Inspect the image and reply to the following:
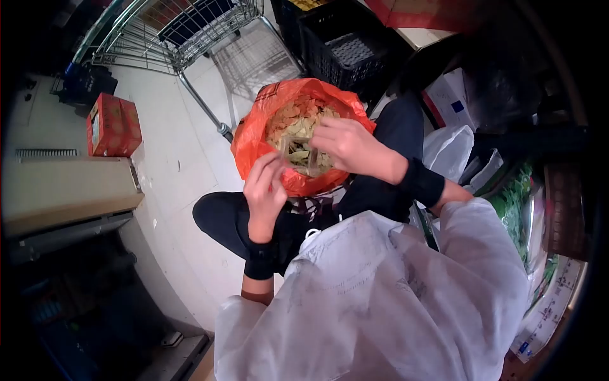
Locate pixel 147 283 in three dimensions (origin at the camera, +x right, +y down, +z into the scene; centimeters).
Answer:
(-141.8, 87.1, 126.2)

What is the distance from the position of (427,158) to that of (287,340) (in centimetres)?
65.0

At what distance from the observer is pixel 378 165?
298mm

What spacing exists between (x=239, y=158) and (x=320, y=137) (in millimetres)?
348

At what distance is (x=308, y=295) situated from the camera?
29.7 cm

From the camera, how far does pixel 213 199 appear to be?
1.757ft

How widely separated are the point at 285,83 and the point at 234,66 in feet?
2.834

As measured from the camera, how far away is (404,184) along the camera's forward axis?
32.2 centimetres

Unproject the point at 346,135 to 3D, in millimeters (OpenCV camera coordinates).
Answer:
(72, -83, 276)

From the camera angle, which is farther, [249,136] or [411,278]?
[249,136]

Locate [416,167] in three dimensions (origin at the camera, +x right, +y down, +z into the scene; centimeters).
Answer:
(21.8, -4.2, 31.2)

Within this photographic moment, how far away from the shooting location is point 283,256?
0.440m

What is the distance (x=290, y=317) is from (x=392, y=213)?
1.249 ft

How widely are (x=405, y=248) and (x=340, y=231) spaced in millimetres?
151

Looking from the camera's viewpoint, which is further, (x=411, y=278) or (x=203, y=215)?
(x=203, y=215)

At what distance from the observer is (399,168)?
303 millimetres

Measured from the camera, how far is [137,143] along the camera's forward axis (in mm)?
1138

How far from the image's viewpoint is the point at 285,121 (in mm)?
675

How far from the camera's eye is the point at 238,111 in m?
1.099

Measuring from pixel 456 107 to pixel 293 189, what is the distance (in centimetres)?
82.0
